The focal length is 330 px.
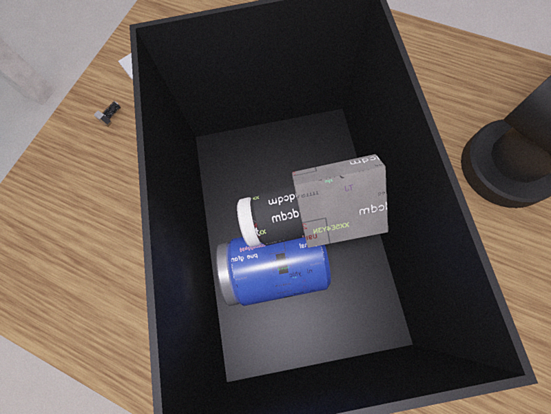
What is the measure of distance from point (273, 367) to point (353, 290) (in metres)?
0.148

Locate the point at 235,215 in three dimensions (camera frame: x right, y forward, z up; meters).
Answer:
(-0.061, 0.493, -0.013)

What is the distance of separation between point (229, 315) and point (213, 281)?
5.2 centimetres

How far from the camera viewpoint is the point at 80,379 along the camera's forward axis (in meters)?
0.436

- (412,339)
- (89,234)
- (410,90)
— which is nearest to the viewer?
(410,90)

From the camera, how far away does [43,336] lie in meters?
0.456

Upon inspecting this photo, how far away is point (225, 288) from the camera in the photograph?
38.5cm

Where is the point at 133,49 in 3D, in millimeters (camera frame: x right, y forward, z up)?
(-140, 323, 156)

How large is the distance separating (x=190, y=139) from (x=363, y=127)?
10.00 inches

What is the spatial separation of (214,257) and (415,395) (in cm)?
31.7

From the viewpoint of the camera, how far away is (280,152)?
1.709 feet

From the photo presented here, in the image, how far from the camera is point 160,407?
0.225m

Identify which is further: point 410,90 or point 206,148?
point 206,148

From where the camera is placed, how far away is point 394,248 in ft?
1.394

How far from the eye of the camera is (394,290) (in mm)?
448

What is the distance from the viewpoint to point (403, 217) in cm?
37.4

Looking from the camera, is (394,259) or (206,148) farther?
(206,148)

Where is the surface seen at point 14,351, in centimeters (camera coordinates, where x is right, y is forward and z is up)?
(-105.6, 131.9, -58.5)

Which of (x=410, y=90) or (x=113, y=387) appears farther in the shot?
(x=113, y=387)

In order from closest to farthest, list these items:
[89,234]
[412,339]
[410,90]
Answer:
[410,90] < [412,339] < [89,234]

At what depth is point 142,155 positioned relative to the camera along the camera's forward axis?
28.6cm

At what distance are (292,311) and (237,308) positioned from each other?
0.075 meters

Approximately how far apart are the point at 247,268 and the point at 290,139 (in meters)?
0.241
